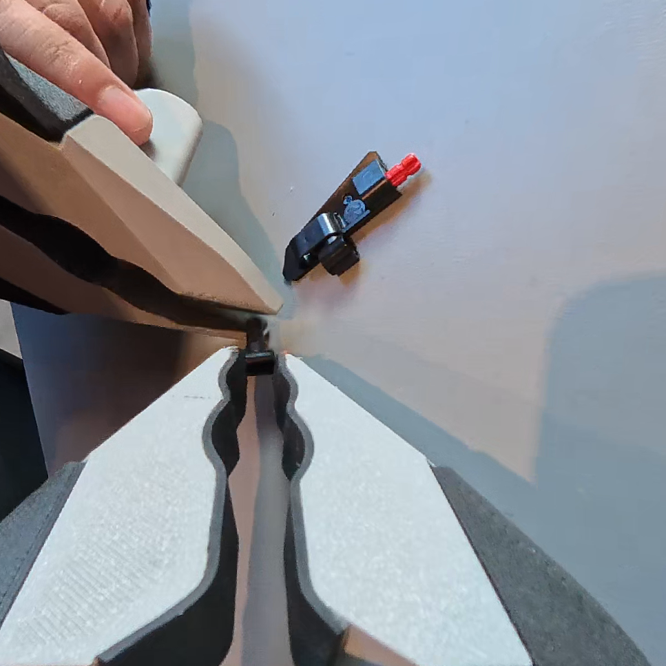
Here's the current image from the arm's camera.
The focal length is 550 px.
**From where this photo was taken, how far away is the surface at x=120, y=640?**
5.9cm

**How far back is the surface at x=176, y=129 relative to the white table seen at x=600, y=38, as seen by the camera?**
2.8cm

**Depth of the red pin seen at x=404, y=171 from the viewer?**
14.6cm

